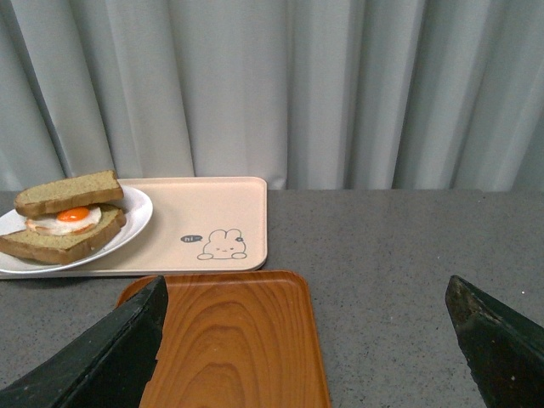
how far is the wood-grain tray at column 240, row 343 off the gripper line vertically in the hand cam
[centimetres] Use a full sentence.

In the end effector frame, the vertical misalignment between the approach axis and the wood-grain tray at column 240, row 343 is 23 cm down.

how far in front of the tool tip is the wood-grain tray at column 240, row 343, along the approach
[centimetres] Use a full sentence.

Measured along the approach axis, the fingertips are short of the wood-grain tray at column 240, row 343 by 16 cm.

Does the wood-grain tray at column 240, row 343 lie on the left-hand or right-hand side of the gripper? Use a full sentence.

To bring the tool in line with the wood-grain tray at column 240, row 343, nudge it left.

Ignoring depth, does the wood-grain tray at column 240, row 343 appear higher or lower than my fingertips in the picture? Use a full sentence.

In the picture, the wood-grain tray at column 240, row 343 appears lower than the fingertips.

